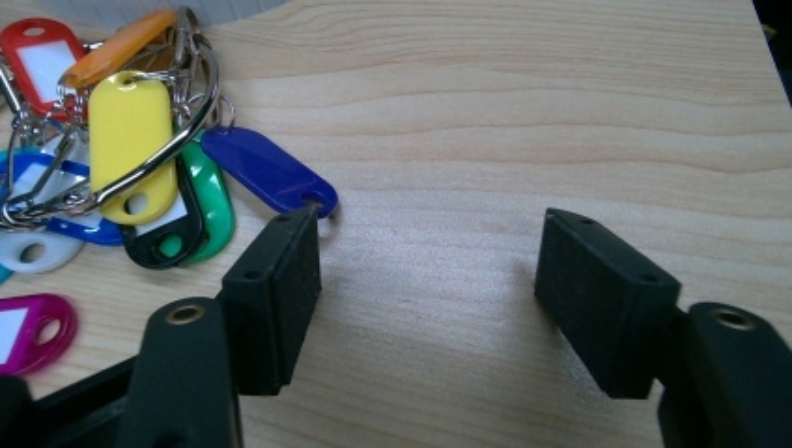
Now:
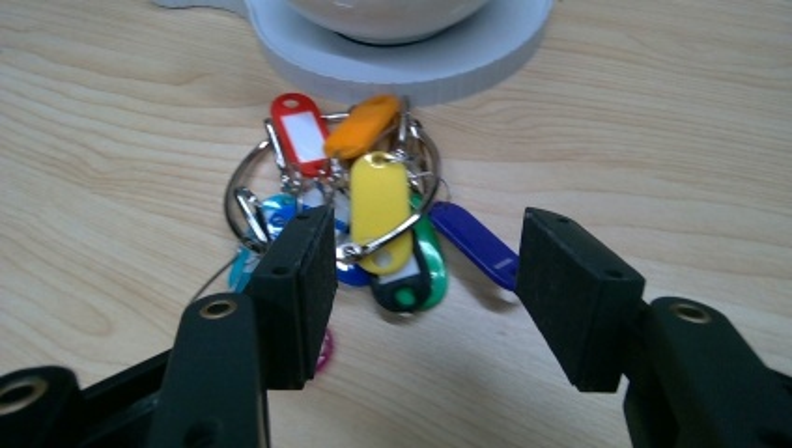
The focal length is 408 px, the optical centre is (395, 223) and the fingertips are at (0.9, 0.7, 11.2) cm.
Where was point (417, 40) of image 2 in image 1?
out of view
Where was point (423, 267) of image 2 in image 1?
[191, 208]
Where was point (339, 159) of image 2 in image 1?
[78, 87]
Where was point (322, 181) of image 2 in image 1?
[69, 122]
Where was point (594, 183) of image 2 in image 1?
[420, 85]
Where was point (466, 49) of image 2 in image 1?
out of view
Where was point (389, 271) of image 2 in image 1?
[147, 219]
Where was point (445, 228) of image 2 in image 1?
[225, 158]
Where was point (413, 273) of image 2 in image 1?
[180, 217]
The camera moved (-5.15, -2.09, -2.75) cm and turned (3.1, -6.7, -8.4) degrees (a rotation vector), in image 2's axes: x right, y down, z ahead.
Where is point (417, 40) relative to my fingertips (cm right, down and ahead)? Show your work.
Match in image 1: out of view, so can't triangulate
Estimated depth ≈ 19.8 cm
Right of the camera = (x - centre x) * depth / focal length = (417 - 395) * 19.8 / 408 = 1.1 cm
Down from the camera = (y - centre y) * depth / focal length = (40 - 223) * 19.8 / 408 = -8.9 cm
From the fingertips = (right, down, depth) - fingertips = (1.1, -8.9, 19.8) - (0.9, 0.7, 11.2) = (0.2, -9.6, 8.6) cm
Between the fingers? no
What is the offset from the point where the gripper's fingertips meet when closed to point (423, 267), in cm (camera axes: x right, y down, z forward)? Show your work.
Match in image 1: (191, 208)
Lens distortion: small
Corrected for the turn = (191, 208) rotated by (-3.1, 6.7, 8.4) degrees = (250, 205)
Shift in x = 250 - 423 = -173 px
Pixels from centre = 250 - 395 = -145 px
Depth = (focal length * move right - pixels from centre * move ahead) / shift = (408 * (-5.15) - (-145) * (-2.75)) / (-173) = (-2101.2 - 398.75) / (-173) = -2499.95 / (-173) = 14.5 cm
Right of the camera = (x - centre x) * depth / focal length = (423 - 395) * 14.5 / 408 = 1.0 cm
Down from the camera = (y - centre y) * depth / focal length = (267 - 223) * 14.5 / 408 = 1.6 cm
From the fingertips = (right, down, depth) - fingertips = (1.0, 1.6, 14.5) - (0.9, 0.7, 11.2) = (0.1, 0.9, 3.3) cm
Between the fingers? no
